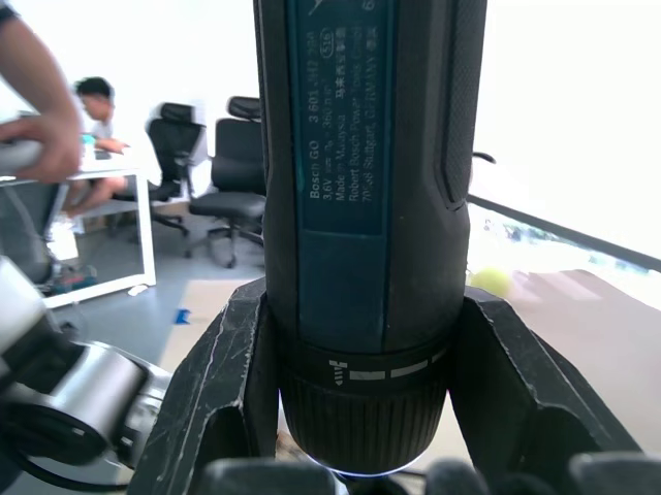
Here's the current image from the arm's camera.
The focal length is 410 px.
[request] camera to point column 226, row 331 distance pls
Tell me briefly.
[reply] 70 mm or so.
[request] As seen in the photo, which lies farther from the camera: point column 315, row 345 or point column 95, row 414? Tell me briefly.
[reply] That would be point column 95, row 414.
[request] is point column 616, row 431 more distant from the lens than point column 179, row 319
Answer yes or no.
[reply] no
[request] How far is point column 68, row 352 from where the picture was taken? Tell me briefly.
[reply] The camera is 271 mm from point column 68, row 352.
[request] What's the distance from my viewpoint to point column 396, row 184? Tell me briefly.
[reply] Around 61 mm.
